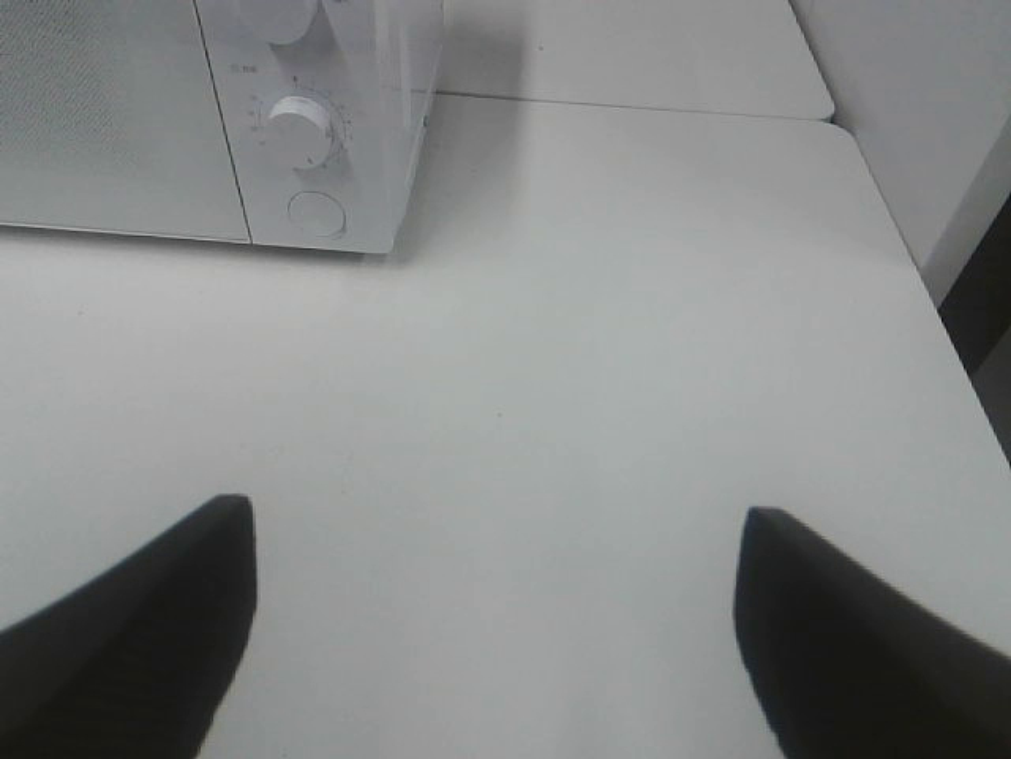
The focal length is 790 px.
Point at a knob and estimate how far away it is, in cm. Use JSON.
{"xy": [300, 127], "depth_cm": 43.7}
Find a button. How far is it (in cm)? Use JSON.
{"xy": [318, 214], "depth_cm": 49.7}
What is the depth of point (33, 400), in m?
0.44
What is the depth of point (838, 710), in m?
0.10
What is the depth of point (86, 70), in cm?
43.7
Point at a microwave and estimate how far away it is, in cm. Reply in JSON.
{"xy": [255, 122], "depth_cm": 45.4}
